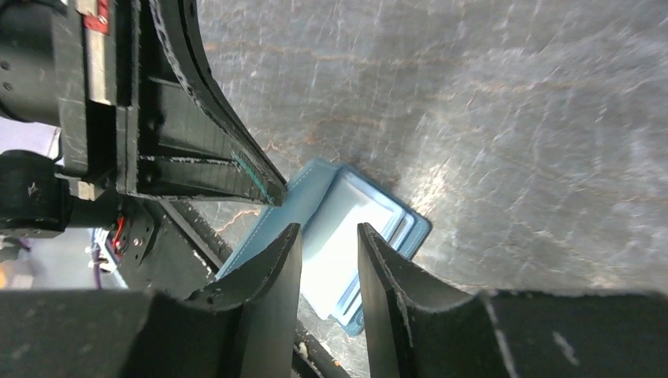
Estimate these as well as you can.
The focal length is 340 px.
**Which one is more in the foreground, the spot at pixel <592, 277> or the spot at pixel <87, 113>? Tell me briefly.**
The spot at pixel <87, 113>, by the look of it.

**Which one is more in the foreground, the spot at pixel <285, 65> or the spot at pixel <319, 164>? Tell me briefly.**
The spot at pixel <319, 164>, by the look of it.

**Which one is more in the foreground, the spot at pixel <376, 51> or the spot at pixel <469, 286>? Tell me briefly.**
The spot at pixel <469, 286>, by the look of it.

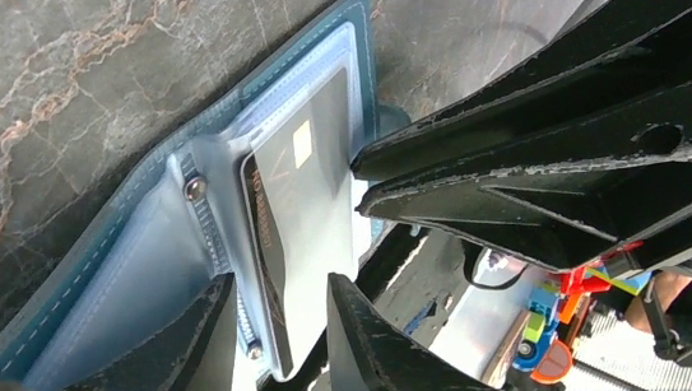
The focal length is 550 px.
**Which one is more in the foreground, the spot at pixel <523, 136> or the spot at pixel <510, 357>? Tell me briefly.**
The spot at pixel <523, 136>, by the look of it.

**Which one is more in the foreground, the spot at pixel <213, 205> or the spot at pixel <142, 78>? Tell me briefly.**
The spot at pixel <142, 78>, by the look of it.

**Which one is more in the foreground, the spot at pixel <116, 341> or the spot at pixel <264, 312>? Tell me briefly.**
The spot at pixel <116, 341>, by the look of it.

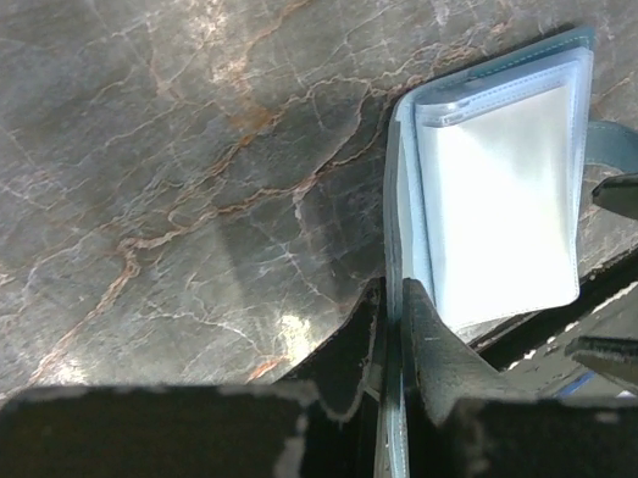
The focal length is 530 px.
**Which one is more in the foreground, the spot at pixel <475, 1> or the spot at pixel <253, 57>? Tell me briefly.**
The spot at pixel <253, 57>, by the look of it.

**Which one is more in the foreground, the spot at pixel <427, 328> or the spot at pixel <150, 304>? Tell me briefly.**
The spot at pixel <427, 328>, by the look of it.

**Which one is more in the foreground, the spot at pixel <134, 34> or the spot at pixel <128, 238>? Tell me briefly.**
The spot at pixel <134, 34>, by the look of it.

